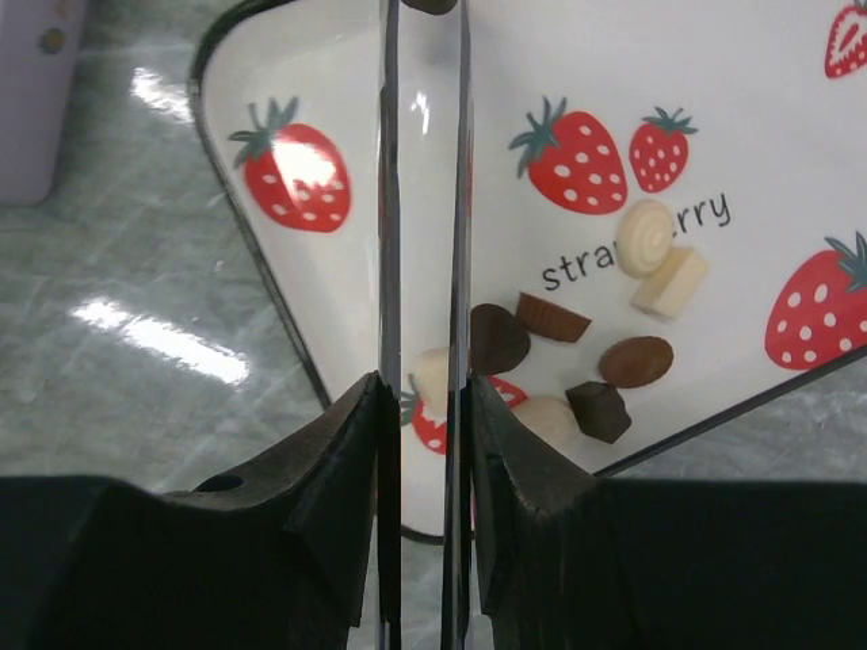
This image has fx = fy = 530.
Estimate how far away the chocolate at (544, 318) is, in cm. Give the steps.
Physical size ≈ 3.4 cm
Endpoints: (518, 309), (584, 332)
Size in pixels = √((584 − 518)² + (332 − 309)²) = 70 px
Depth = focal length × physical size / size in pixels = 530 × 3.4 / 70 = 25.7 cm
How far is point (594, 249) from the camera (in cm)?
27.1
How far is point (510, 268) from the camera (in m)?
0.266
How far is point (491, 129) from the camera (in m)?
0.256
